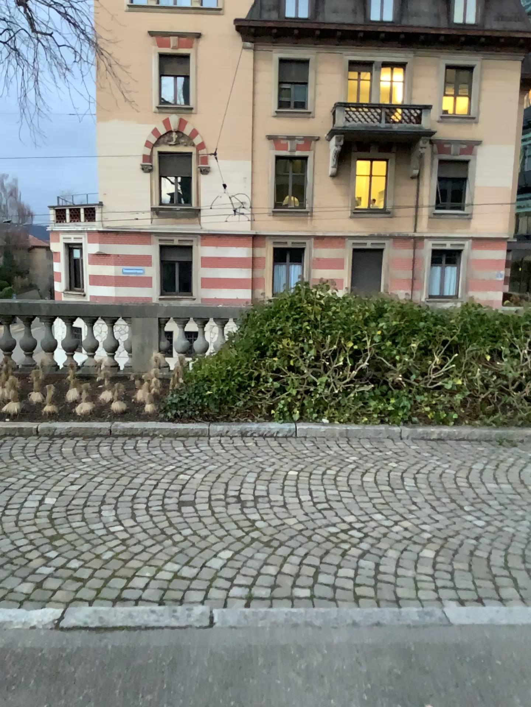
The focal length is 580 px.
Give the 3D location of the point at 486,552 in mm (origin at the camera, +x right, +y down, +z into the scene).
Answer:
(1325, 1233, 3484)

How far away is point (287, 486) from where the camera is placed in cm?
443

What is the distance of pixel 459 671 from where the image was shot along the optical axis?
7.56ft

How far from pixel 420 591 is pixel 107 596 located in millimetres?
1586

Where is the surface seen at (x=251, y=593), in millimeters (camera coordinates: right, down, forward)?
(-64, 1242, 2924)

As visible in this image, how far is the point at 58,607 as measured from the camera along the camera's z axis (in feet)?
8.89

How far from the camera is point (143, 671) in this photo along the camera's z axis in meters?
2.22

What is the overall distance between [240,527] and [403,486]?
1418mm

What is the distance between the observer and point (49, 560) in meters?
3.22

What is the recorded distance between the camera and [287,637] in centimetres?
248

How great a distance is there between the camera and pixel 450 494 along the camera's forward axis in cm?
432

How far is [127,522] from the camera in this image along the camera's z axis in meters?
3.75

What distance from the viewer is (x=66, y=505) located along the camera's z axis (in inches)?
156

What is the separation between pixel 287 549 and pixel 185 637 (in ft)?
3.64

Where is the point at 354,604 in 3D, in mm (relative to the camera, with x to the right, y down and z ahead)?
(432, 1251, 2820)
